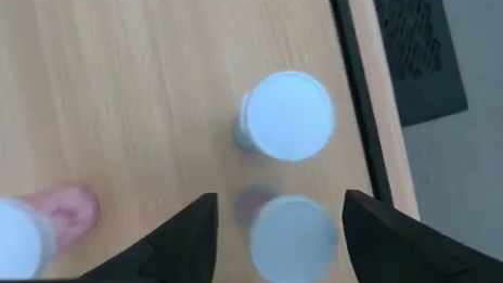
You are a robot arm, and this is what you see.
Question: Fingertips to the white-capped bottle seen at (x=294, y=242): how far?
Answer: I estimate 13 millimeters.

